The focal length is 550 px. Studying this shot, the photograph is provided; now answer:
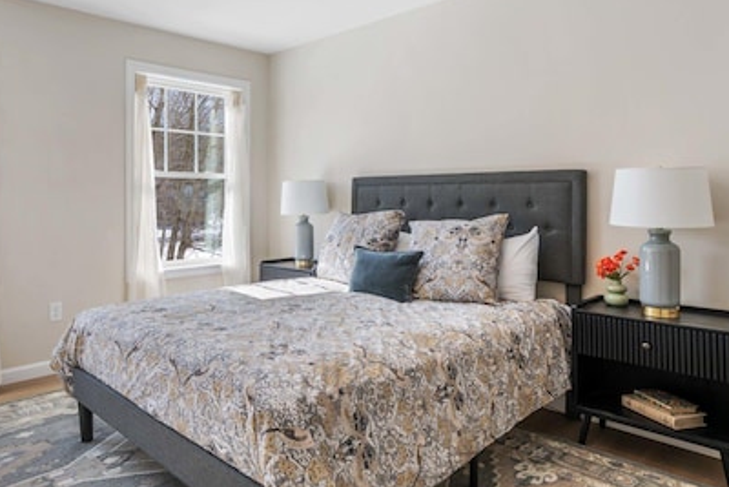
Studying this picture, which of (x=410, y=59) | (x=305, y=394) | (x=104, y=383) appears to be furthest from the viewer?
(x=410, y=59)

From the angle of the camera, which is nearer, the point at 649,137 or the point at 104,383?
the point at 104,383

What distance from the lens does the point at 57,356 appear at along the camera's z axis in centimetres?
253

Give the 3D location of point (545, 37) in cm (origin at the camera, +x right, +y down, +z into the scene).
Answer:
(102, -119, 322)

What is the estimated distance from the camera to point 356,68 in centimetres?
414

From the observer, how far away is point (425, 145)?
12.5ft

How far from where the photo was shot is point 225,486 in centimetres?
175

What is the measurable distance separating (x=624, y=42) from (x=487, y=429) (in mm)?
2067

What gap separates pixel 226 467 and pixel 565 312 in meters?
1.94

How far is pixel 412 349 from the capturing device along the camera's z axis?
209cm

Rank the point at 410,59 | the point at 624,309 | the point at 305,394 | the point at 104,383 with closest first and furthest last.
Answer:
1. the point at 305,394
2. the point at 104,383
3. the point at 624,309
4. the point at 410,59

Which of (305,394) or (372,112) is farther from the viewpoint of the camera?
(372,112)

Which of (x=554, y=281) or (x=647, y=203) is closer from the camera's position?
(x=647, y=203)

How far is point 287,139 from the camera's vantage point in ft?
15.5

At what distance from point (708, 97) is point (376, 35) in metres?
2.11

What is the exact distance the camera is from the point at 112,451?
2492 millimetres

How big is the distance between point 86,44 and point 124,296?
6.03 ft

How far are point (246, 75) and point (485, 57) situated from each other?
7.04 ft

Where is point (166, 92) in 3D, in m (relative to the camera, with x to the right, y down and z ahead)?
(-1.60, -1.22, 4.13)

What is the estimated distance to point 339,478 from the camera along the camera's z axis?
1641mm

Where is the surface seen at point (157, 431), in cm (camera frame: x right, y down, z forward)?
(-78, 70, 202)

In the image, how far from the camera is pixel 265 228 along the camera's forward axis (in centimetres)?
491

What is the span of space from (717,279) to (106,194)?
3.60 meters
